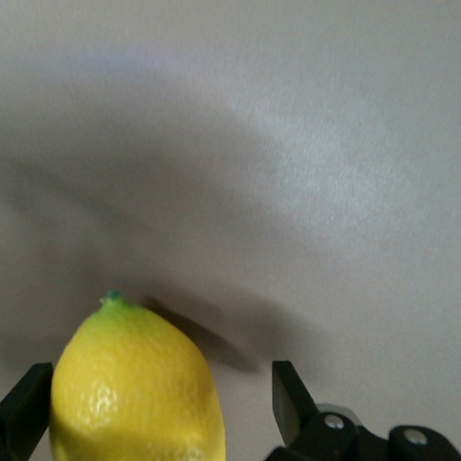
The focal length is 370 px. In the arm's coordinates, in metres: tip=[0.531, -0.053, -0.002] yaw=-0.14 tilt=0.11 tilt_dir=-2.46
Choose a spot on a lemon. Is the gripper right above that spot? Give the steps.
Lemon: pixel (136, 394)
Where the gripper would land: (164, 366)
Error right in the image ≈ -0.001 m
Error up in the image ≈ 0.020 m (measured in the arm's xy plane; from this camera angle, the point appears below the landing spot)
Image right, in the arm's axes = (cos(yaw), sin(yaw)) = (cos(-0.14), sin(-0.14)) = (0.990, -0.140)
Image up, in the arm's axes = (-sin(yaw), cos(yaw)) = (0.140, 0.990)
Move = error right * image right + error up * image up = -0.001 * (0.990, -0.140) + 0.020 * (0.140, 0.990) = (0.002, 0.020) m
Goal = tip + move = (0.531, -0.053) + (0.002, 0.020) = (0.533, -0.033) m
Distance to move = sqrt(0.002^2 + 0.020^2) = 0.02010 m
Lined up (within 0.02 m)? 0.02010 >= 0.02, so no
